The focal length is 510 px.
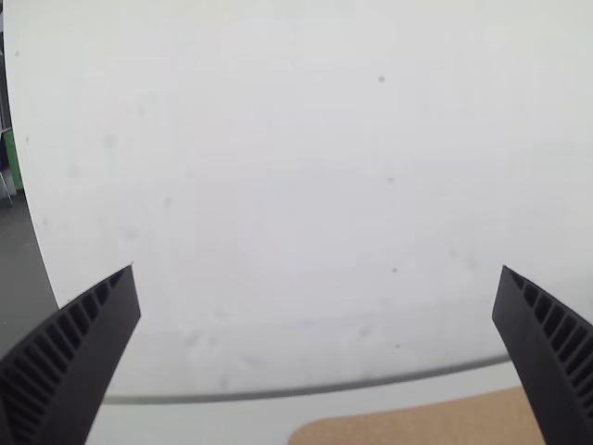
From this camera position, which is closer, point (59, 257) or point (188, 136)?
point (188, 136)

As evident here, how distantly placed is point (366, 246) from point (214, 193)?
15.6 centimetres

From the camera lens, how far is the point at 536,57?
0.428 metres

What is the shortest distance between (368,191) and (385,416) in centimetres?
21.5

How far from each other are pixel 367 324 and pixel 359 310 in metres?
0.022

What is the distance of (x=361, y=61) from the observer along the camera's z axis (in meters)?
0.417

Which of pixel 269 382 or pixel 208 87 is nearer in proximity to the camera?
pixel 208 87

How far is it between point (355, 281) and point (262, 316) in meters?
0.103

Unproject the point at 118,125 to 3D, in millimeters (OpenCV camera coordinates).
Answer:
(-182, -95, 421)

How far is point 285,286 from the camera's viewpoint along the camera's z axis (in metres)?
0.513

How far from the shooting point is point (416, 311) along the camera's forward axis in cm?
54.6

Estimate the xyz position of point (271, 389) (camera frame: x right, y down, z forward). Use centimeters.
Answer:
(-5.7, 18.7, 58.0)

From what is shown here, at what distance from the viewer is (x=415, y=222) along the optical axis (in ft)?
1.625

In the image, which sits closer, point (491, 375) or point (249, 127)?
point (249, 127)

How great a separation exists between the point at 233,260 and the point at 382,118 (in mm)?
196

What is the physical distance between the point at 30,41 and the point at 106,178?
16.4cm

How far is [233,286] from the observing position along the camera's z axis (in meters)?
0.507

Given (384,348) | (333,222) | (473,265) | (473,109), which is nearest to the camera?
(473,109)

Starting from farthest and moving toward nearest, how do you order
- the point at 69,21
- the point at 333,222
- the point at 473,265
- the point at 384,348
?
the point at 384,348 → the point at 473,265 → the point at 333,222 → the point at 69,21

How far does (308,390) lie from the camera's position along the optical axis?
586 mm

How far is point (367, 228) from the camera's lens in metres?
0.492

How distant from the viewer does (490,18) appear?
1.334ft

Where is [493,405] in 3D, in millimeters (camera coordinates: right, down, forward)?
(171, 171, 451)
